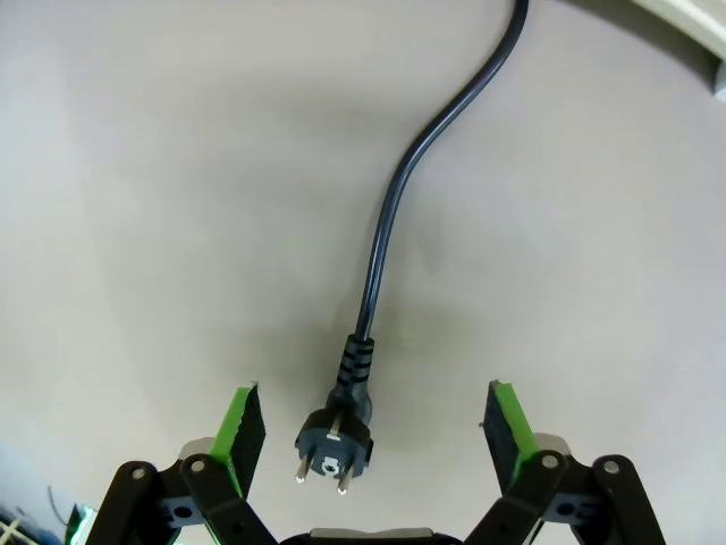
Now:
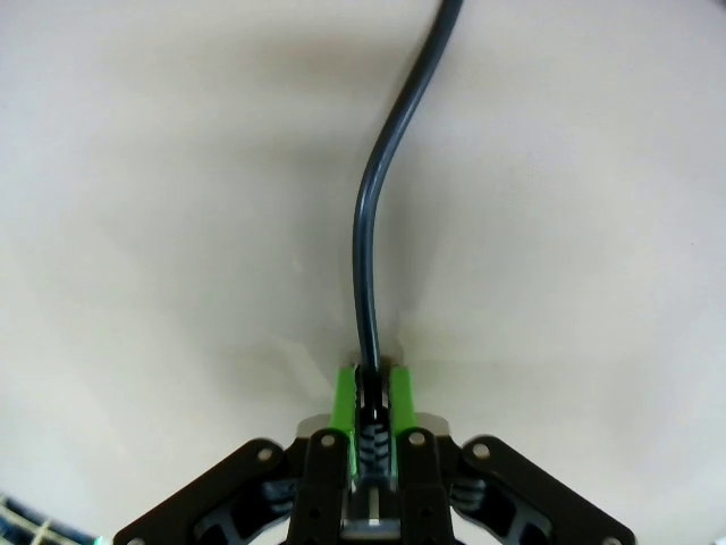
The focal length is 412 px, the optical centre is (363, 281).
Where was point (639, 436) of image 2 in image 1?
[606, 430]
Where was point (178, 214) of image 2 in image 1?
[245, 191]
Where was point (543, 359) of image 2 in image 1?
[522, 341]
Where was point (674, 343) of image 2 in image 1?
[635, 342]
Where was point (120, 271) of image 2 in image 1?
[184, 233]
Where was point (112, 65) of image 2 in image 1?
[208, 67]
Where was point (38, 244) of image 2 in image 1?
[109, 203]
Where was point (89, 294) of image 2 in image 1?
[149, 251]
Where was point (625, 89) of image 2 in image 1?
[593, 129]
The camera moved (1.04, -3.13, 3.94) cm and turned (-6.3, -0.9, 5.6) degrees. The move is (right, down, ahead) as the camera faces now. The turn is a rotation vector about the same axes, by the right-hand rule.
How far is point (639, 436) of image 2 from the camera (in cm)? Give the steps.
Same point in image 1: (606, 430)
Lens distortion: too large to triangulate
Depth by eye ≈ 17.8 cm
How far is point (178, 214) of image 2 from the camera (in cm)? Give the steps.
Same point in image 1: (245, 191)
Lens distortion: too large to triangulate
Depth by eye ≈ 13.5 cm
